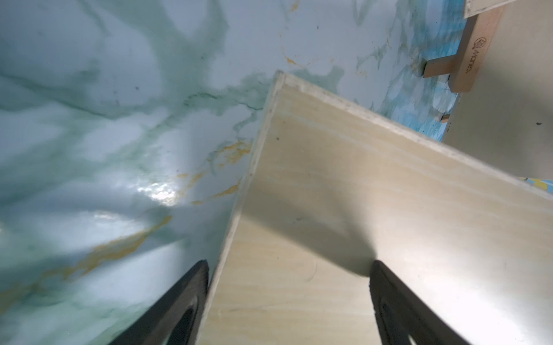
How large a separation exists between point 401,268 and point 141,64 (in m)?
0.136

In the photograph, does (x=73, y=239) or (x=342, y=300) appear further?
(x=342, y=300)

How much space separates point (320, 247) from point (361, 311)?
0.153 feet

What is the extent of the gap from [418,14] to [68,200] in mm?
295

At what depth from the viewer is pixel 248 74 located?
0.096m

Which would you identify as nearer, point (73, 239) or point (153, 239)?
point (73, 239)

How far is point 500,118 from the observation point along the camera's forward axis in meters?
0.260

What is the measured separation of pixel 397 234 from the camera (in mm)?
88

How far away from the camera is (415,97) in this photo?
28.9cm

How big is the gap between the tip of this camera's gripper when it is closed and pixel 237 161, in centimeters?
6.0

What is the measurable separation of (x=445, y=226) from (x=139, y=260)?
144 millimetres

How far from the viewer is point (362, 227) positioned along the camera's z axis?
85 millimetres

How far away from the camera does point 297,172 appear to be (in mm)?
75

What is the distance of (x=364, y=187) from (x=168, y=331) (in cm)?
8.7

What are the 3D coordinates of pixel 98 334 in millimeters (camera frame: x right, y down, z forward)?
(-88, 75, 90)

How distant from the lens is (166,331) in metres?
0.066

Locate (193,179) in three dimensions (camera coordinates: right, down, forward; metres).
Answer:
(-0.046, 0.008, 0.095)

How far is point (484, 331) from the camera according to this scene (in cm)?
11.5

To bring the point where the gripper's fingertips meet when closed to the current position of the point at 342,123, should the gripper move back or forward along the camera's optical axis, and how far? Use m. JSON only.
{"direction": "back", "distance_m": 0.023}

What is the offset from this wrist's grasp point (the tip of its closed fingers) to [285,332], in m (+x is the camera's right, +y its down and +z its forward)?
(0.000, 0.030, 0.003)

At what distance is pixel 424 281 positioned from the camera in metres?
0.097

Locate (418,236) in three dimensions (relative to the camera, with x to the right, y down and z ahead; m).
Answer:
(0.061, 0.032, 0.090)

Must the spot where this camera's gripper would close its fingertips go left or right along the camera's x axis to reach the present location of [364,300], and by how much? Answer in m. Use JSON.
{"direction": "right", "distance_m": 0.040}
